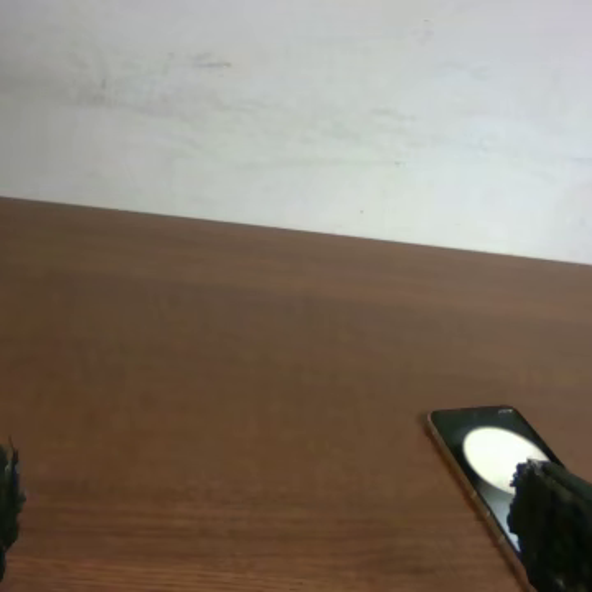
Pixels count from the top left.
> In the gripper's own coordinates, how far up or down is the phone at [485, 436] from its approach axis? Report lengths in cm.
It's 16.8 cm down.
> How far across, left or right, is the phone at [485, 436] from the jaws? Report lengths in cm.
Close to 14.0 cm to the right.
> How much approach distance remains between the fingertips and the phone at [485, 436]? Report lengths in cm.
About 20.8 cm, forward only.
